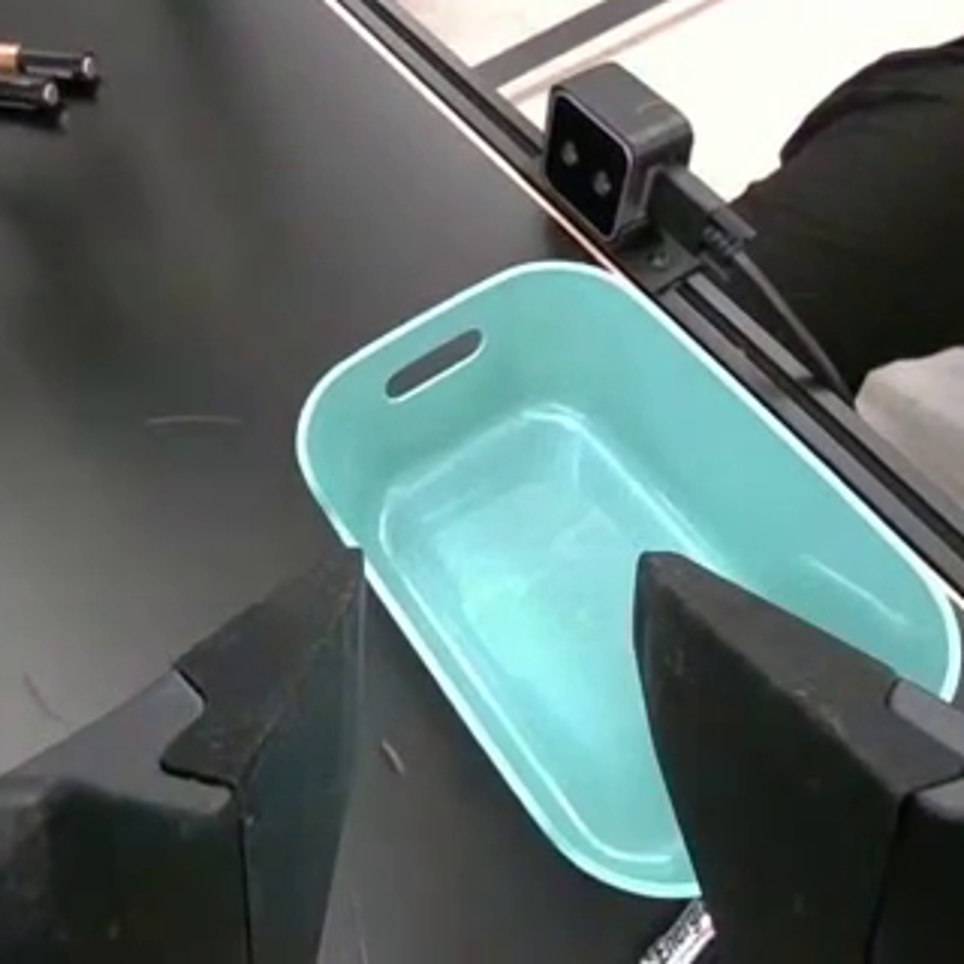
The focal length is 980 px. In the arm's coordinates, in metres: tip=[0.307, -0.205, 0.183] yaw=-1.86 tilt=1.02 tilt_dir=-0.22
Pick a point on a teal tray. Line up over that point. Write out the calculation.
Teal tray: pixel (537, 441)
Spot straight below the gripper: (534, 934)
Gap right in the picture: about 0.011 m
Gap up in the picture: about 0.141 m
Picture right, in the arm's axes = (cos(yaw), sin(yaw)) = (cos(-1.86), sin(-1.86)) = (-0.285, -0.958)
Picture up, in the arm's axes = (-sin(yaw), cos(yaw)) = (0.958, -0.285)
Move = gap right * picture right + gap up * picture up = 0.011 * (-0.285, -0.958) + 0.141 * (0.958, -0.285) = (0.132, -0.051) m
New position = tip + move = (0.307, -0.205) + (0.132, -0.051) = (0.439, -0.256) m
Distance to move = sqrt(0.132^2 + (-0.051)^2) = 0.142 m
Lined up already (within 0.02 m)? 0.142 >= 0.02, so no
